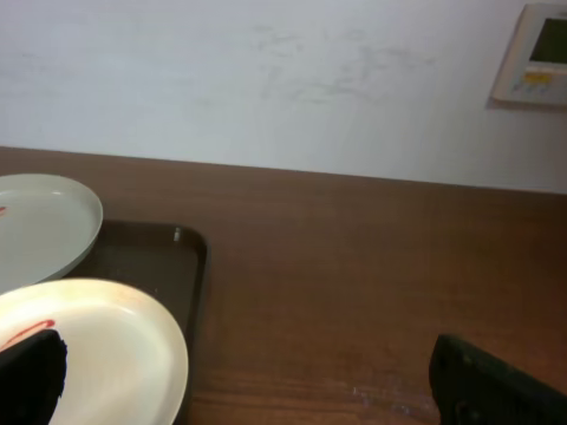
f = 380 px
Locate the white wall and estimate the distance from the camera (cm).

(227, 71), 54 centimetres

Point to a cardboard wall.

No cardboard wall in this image.

Is the separation between the point at (310, 59) and the camera under 20 centimetres? True or false?

False.

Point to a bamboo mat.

Not in this picture.

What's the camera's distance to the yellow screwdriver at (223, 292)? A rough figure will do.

No yellow screwdriver in this image.

How far from the camera would you say the point at (217, 274) is? A rough figure will do.

37 centimetres.

